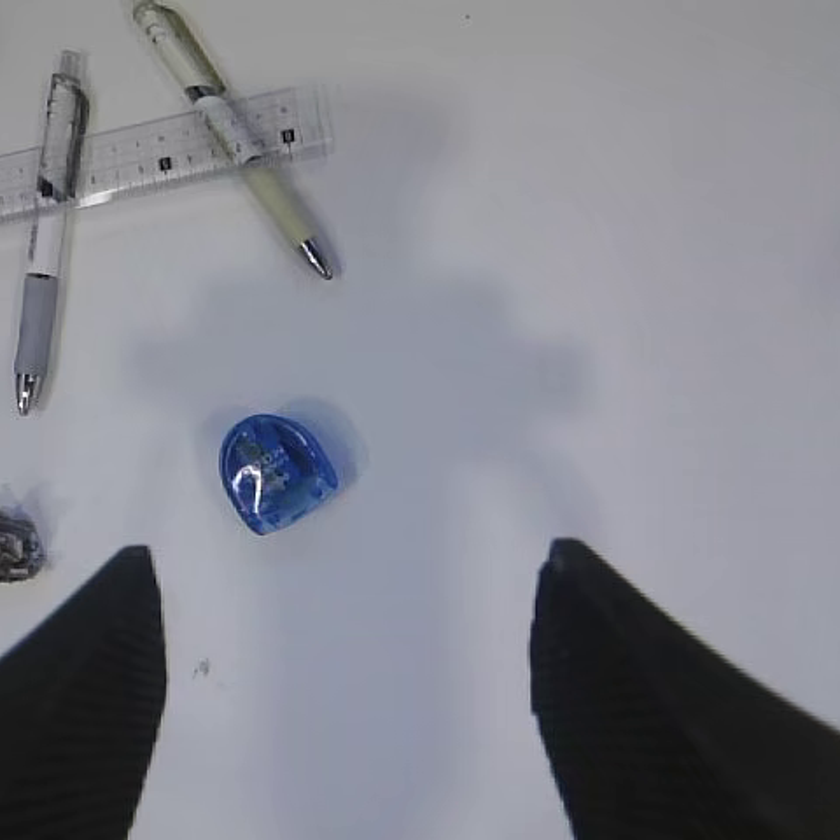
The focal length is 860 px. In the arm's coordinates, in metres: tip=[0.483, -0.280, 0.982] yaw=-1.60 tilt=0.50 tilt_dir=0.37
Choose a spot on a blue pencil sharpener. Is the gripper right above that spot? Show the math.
Blue pencil sharpener: pixel (273, 468)
Spot straight below the gripper: (441, 471)
Offset right in the picture: about -0.058 m
Offset up in the picture: about 0.001 m
Picture right, in the arm's axes = (cos(yaw), sin(yaw)) = (cos(-1.60), sin(-1.60)) = (-0.029, -1.000)
Picture up, in the arm's axes = (-sin(yaw), cos(yaw)) = (1.000, -0.029)
Move = offset right * picture right + offset up * picture up = -0.058 * (-0.029, -1.000) + 0.001 * (1.000, -0.029) = (0.003, 0.058) m
Goal = tip + move = (0.483, -0.280) + (0.003, 0.058) = (0.486, -0.222) m
Distance to move = sqrt(0.003^2 + 0.058^2) = 0.058 m
Lined up (within 0.02 m)? 0.058 >= 0.02, so no
